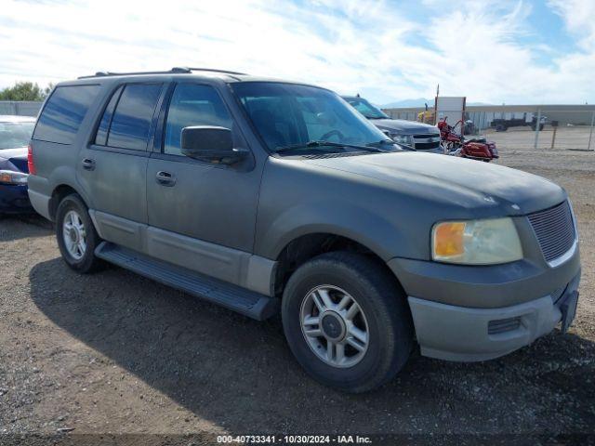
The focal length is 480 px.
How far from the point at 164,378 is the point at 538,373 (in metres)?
2.48

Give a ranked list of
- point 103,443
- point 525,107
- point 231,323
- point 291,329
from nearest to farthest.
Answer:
point 103,443 < point 291,329 < point 231,323 < point 525,107

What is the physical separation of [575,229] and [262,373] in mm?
2338

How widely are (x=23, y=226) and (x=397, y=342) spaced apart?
259 inches

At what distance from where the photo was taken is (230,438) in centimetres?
263

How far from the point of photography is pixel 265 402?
293 centimetres

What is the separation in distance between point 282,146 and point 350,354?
1.50m

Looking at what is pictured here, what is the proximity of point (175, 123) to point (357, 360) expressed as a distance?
7.70ft

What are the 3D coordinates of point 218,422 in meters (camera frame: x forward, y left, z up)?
(2.75, 0.46, -1.14)

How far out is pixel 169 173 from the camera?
12.4 feet

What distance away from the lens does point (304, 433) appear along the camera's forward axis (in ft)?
8.71

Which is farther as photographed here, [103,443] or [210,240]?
[210,240]

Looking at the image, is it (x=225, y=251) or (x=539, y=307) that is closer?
(x=539, y=307)

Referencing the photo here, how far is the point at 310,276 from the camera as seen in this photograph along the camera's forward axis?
299cm

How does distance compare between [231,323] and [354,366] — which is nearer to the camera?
[354,366]

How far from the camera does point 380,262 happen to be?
2.89 meters

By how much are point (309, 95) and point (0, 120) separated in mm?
6909

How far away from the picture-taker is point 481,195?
2670 millimetres

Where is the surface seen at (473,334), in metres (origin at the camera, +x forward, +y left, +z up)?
(2.53, -0.93, -0.59)

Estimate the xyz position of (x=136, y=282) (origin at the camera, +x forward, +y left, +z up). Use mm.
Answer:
(4898, 1647, -603)

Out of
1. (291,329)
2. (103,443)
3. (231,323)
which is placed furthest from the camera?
(231,323)

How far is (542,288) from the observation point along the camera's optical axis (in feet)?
8.71

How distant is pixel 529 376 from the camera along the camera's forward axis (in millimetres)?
3150
